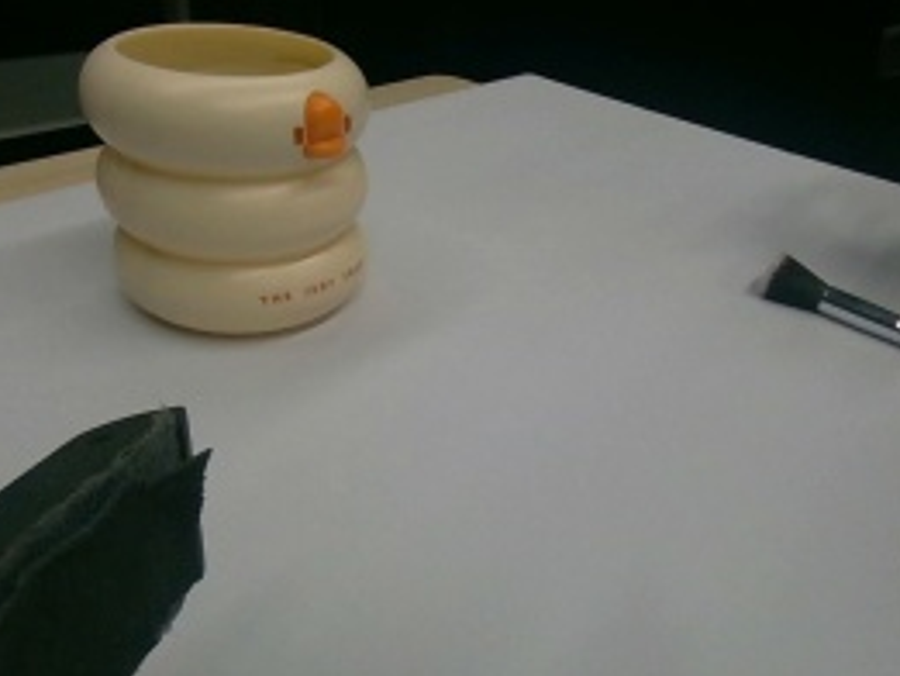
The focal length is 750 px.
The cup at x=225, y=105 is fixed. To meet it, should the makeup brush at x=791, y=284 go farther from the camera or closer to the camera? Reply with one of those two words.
Closer.
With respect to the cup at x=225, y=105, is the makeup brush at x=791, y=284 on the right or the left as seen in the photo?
Right.
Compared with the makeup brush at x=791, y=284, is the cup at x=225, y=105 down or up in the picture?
Up.
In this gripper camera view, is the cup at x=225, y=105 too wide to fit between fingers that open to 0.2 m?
Nope.
